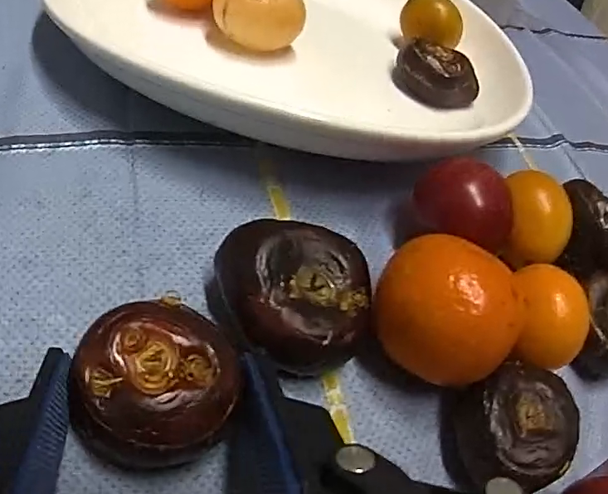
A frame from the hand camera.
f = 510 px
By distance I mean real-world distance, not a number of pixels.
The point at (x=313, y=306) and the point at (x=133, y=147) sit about 10 centimetres from each other.
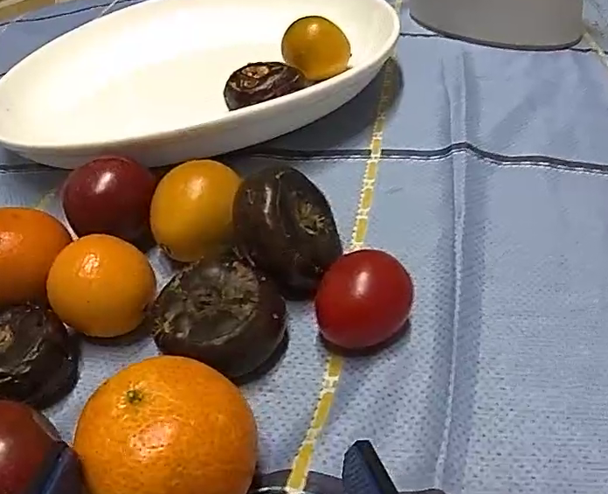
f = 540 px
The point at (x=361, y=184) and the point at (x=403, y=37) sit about 19 centimetres from each other.
